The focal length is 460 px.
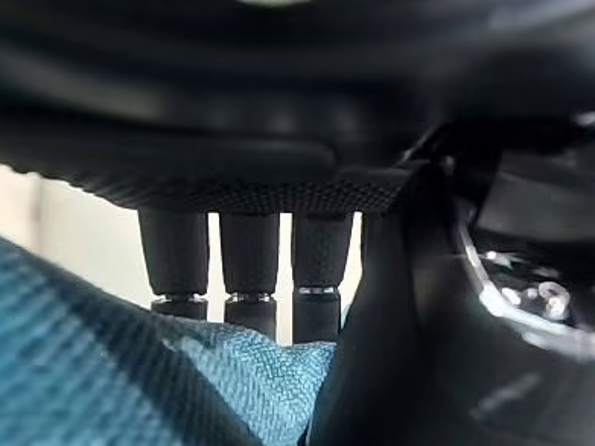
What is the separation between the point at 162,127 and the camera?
0.061 m

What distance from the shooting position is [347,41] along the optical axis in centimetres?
5.1

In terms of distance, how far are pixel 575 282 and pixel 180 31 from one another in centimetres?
6.0

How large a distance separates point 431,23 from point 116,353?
58 millimetres

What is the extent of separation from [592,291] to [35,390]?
0.073 meters

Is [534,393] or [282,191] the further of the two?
[282,191]

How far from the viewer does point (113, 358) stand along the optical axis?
2.52 inches

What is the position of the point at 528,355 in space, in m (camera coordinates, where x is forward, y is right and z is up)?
(0.054, 0.028, -0.016)

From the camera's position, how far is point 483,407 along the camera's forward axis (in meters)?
0.056

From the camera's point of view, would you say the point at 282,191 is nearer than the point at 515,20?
No

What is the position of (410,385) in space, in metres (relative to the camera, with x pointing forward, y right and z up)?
(0.062, 0.016, -0.022)

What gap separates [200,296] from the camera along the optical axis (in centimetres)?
14.3

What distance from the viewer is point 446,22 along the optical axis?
0.050m

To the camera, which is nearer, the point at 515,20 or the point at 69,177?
the point at 515,20

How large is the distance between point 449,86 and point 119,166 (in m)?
0.045

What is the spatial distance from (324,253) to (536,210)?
0.083m

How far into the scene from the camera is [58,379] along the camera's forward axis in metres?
0.056

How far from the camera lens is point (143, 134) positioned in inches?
2.45

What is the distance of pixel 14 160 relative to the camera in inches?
2.57

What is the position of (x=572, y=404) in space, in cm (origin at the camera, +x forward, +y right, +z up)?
(5.4, 3.4, -2.2)
